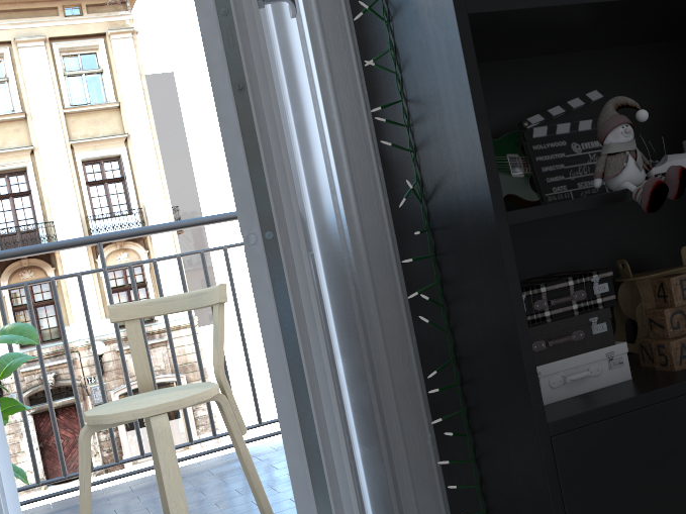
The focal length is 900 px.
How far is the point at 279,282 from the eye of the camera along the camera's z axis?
109cm

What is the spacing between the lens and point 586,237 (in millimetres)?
1693

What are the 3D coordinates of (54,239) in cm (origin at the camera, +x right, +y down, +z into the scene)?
(-713, -42, 2245)

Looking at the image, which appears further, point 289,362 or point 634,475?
point 634,475

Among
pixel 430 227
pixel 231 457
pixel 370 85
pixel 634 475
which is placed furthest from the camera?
pixel 231 457

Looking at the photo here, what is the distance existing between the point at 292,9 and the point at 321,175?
0.47 m

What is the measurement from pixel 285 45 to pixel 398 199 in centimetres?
37

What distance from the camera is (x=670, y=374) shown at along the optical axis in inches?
55.6

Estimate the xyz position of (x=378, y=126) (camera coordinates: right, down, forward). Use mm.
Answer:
(61, -224, 1542)

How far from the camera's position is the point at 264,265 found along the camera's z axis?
1.11m

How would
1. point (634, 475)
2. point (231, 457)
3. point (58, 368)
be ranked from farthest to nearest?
point (58, 368)
point (231, 457)
point (634, 475)

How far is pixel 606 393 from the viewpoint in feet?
4.48

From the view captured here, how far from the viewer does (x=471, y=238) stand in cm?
131

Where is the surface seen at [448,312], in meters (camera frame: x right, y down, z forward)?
(0.17, 0.09, 1.43)

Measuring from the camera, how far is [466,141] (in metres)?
1.28

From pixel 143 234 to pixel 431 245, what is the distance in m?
2.40

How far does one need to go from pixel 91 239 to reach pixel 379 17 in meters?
2.40

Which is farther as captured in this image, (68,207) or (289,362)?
(68,207)

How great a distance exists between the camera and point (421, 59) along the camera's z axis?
135cm

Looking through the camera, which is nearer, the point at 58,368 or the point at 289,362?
the point at 289,362

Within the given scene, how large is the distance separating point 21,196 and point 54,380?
4665mm

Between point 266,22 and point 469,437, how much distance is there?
0.82 m

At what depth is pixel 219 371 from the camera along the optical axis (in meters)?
2.64
